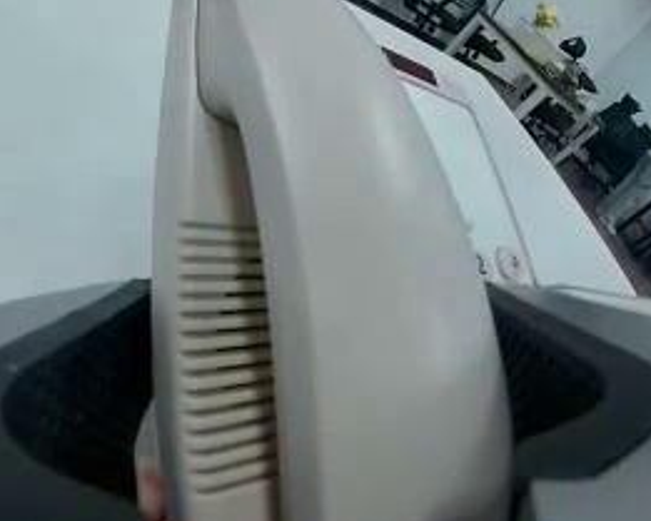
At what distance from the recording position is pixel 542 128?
10.945ft

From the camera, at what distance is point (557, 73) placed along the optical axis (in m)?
1.797

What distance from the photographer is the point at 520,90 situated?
4.169 m

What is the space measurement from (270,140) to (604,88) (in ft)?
20.899

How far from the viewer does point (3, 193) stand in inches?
4.36

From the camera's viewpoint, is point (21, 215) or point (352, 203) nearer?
point (352, 203)

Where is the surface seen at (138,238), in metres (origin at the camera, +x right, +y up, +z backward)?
(-0.071, 0.005, -0.139)

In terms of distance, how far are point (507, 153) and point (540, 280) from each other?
0.668 ft

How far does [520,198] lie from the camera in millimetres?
402

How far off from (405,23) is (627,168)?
3182mm

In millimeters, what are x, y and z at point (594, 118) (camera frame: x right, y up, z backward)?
(1959, 862, -2249)

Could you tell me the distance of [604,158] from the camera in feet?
12.884

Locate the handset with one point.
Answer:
[320, 327]

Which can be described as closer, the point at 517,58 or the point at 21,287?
the point at 21,287

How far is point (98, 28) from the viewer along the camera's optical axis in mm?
158

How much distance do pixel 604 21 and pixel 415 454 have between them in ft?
20.374

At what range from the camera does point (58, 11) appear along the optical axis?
0.144m

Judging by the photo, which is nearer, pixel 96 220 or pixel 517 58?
pixel 96 220
